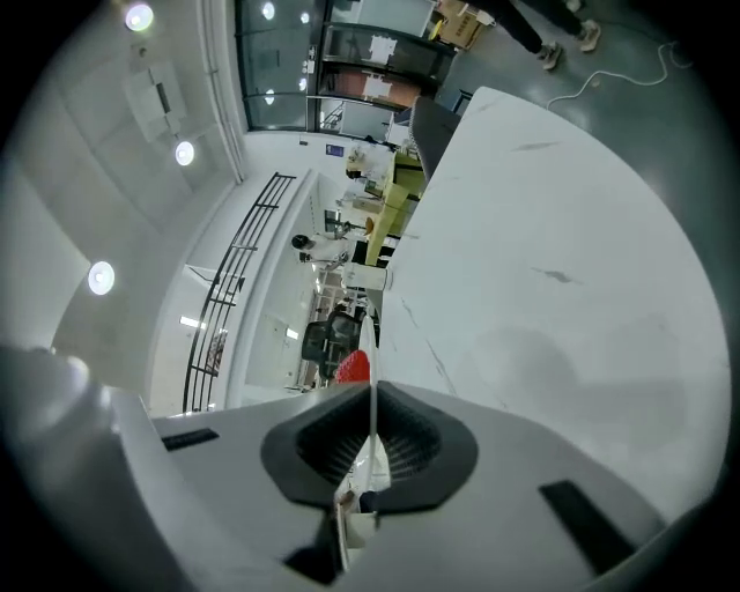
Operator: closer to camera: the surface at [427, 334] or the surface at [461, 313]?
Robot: The surface at [461, 313]
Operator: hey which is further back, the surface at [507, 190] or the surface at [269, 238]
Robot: The surface at [269, 238]
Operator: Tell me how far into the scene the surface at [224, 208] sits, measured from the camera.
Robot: 365.7 centimeters
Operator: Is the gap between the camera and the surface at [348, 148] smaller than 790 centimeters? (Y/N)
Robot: Y
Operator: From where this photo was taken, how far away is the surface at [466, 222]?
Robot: 23.7 centimeters
